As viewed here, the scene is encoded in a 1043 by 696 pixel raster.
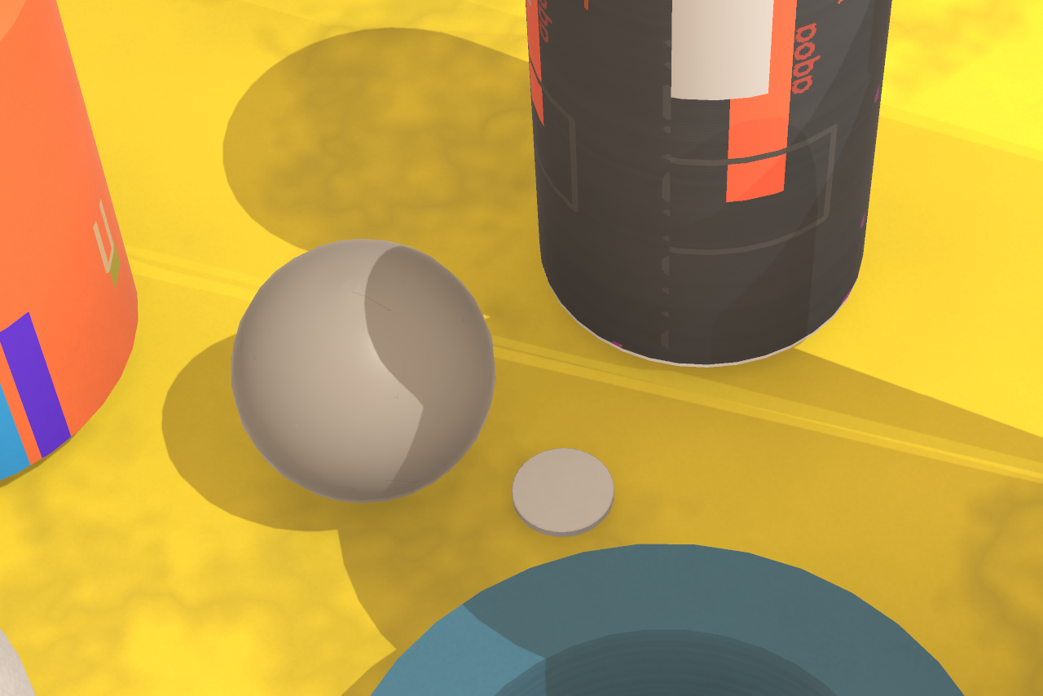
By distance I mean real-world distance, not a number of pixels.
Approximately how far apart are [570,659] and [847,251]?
0.342 ft

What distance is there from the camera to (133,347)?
0.454 meters

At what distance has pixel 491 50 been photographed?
50.3 cm

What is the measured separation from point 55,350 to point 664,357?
0.117 m

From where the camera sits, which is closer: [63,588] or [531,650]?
[531,650]

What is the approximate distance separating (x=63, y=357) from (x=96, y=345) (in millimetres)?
10

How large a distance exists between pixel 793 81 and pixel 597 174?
0.142 ft

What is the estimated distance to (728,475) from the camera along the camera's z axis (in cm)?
42.7

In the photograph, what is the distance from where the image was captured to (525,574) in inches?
15.24

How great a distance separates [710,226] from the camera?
406 mm

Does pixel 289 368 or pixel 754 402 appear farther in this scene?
pixel 754 402

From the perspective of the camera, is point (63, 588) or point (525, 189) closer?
point (63, 588)

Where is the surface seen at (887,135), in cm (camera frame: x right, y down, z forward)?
(7.9, -4.6, 48.1)

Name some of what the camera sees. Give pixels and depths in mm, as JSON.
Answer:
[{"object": "coin", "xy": [563, 492], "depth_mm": 424}]

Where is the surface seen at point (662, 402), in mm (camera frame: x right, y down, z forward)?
(28, 11, 439)

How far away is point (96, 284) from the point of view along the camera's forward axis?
42.1cm

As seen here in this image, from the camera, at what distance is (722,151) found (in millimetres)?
391

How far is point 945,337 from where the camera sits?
446 mm
